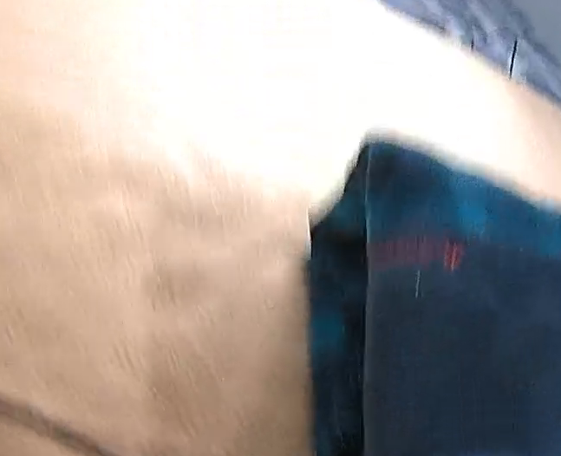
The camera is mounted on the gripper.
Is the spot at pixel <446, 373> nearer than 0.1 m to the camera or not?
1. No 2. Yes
1
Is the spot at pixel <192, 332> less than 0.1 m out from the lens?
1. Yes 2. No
2
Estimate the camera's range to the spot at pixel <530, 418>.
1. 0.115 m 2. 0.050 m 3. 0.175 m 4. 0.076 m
3
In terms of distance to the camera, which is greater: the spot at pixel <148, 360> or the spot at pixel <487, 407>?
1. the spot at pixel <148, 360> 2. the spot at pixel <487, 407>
1
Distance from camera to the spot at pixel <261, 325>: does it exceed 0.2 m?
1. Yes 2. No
1
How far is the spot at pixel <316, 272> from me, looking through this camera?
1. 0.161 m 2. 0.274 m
2
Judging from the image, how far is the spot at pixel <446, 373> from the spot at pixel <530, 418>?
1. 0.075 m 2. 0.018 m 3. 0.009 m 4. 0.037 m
4
